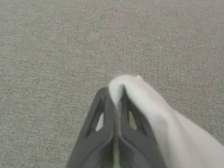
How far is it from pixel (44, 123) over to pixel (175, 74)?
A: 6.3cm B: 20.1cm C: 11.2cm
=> C
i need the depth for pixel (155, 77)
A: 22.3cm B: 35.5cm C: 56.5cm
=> A
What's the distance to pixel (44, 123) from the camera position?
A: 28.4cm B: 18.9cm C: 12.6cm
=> B
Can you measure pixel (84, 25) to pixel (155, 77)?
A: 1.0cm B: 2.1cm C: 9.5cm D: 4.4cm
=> C
